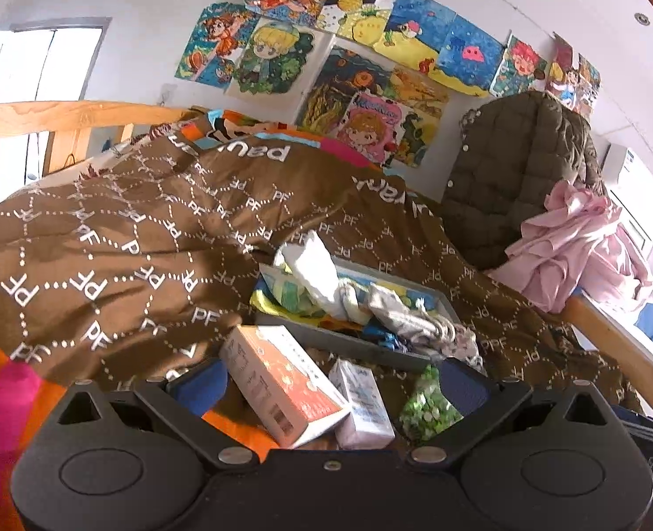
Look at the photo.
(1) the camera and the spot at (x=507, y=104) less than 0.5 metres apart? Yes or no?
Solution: no
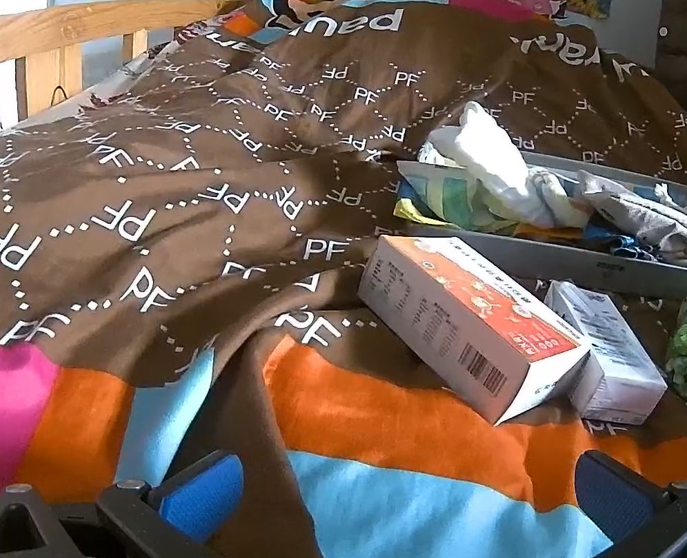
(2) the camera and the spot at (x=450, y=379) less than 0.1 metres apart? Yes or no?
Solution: no
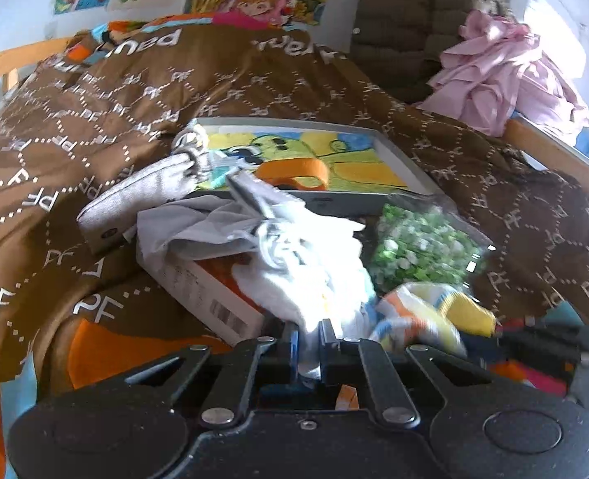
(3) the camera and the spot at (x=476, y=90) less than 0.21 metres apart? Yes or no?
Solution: no
